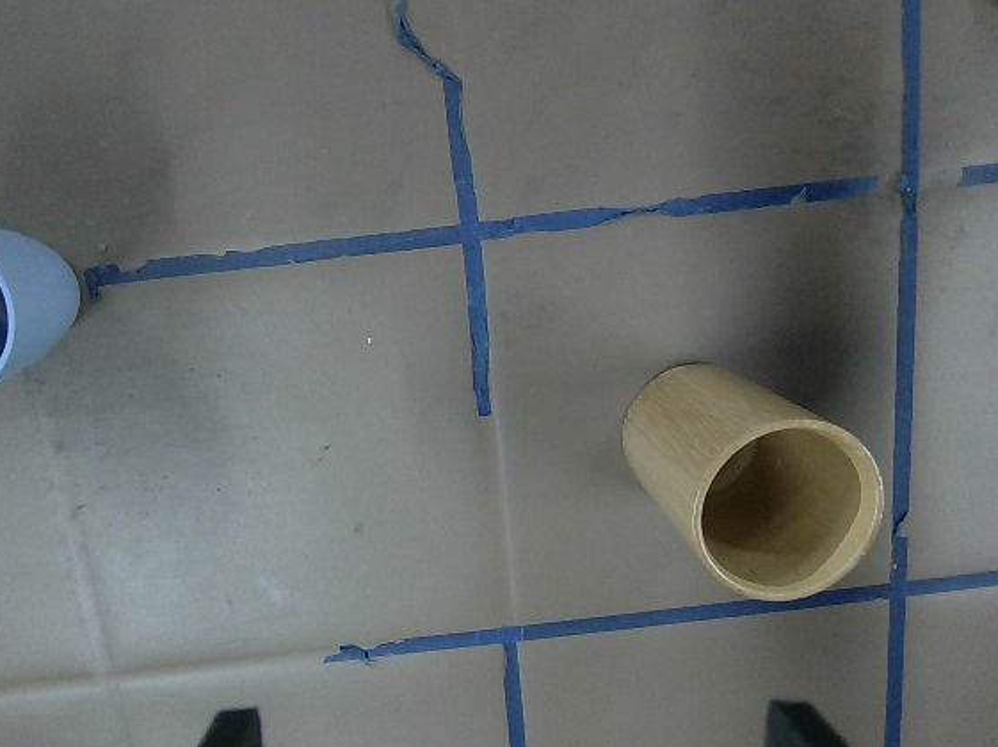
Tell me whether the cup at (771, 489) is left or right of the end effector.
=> Right
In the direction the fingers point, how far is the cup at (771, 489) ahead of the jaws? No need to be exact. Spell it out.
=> Twenty-seven centimetres
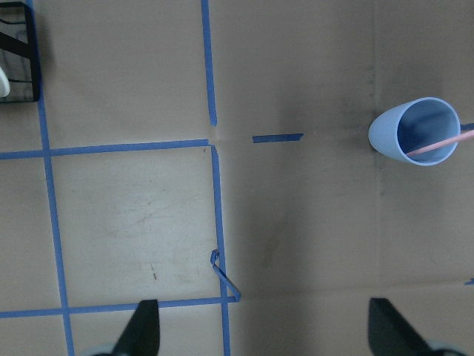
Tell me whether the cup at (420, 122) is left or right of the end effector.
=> Right
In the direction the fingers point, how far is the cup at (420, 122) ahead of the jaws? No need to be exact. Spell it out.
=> Thirty-one centimetres
